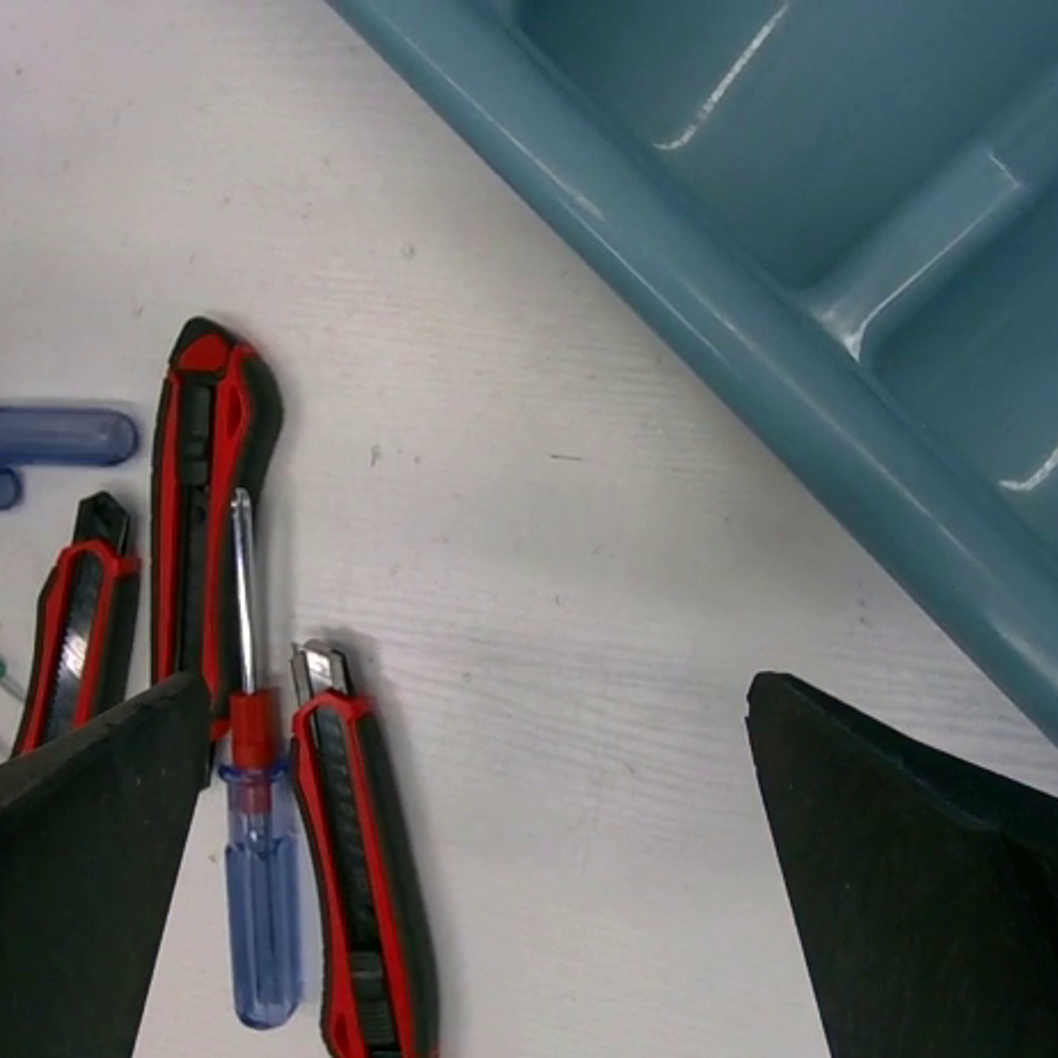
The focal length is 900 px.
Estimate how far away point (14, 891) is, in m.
0.089
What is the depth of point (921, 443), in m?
0.168
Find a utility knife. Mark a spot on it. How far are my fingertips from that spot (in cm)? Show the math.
Where the fingertips would meet: at (473, 697), depth ≈ 14.9 cm
Utility knife: at (358, 894), depth ≈ 29.3 cm
Ahead = object depth − fingertip depth = 29.3 − 14.9 = 14.4 cm
Right of the fingertips ≈ -3.9 cm
Down from the fingertips ≈ 8.7 cm
Total distance = √(ahead² + right² + down²) = √(14.4² + (-3.9)² + 8.7²) = 17.3 cm
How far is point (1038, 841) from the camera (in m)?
0.077
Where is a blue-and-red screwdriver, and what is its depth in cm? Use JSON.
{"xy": [257, 894], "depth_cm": 30.4}
